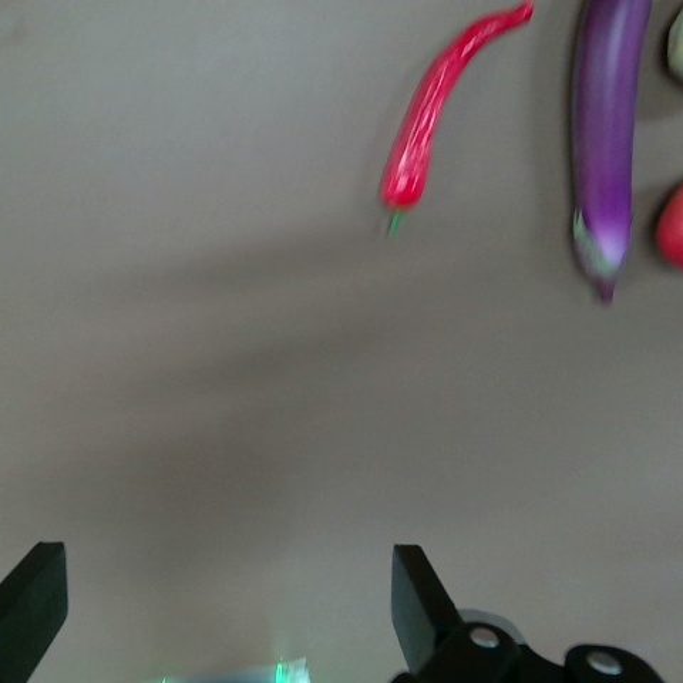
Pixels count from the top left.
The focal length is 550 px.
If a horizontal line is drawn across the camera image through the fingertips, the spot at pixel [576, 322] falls above it.
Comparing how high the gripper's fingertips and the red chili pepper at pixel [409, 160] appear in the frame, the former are lower.
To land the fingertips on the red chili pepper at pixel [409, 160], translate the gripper 111 millimetres to the right, 175 millimetres up and 242 millimetres forward.
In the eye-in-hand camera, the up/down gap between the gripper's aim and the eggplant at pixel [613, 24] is 252 millimetres up.
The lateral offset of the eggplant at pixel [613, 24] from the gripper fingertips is 233 millimetres to the right.
